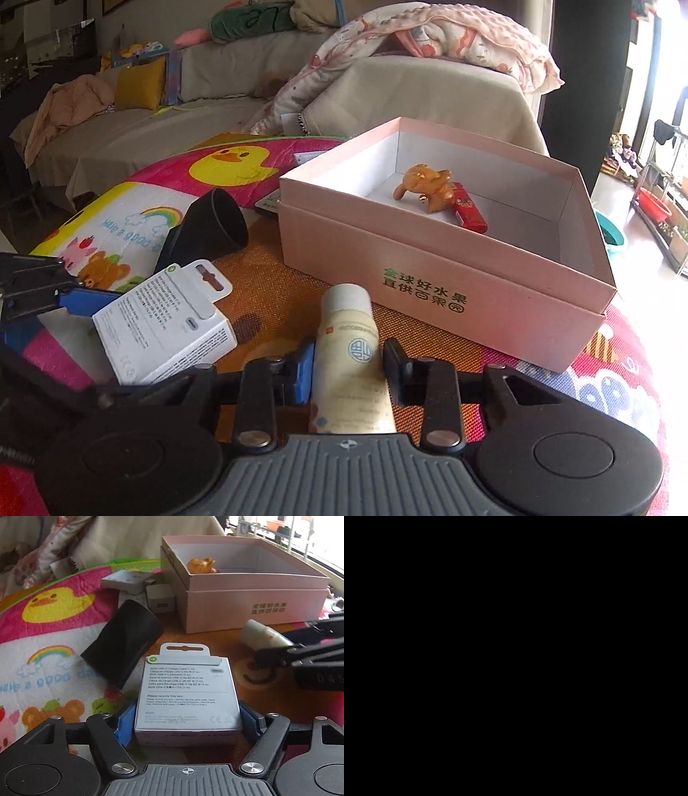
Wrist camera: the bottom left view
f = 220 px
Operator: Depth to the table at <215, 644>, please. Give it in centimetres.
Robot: Estimated at 22.2 centimetres.
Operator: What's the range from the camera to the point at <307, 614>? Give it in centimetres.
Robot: Looks like 24.9 centimetres.
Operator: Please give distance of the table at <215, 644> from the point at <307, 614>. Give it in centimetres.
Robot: Around 14.5 centimetres.
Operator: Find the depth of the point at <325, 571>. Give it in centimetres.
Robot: I'd estimate 165.1 centimetres.
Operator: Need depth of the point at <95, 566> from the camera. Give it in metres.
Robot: Its depth is about 0.413 metres.
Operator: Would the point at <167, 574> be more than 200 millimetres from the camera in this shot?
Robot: yes
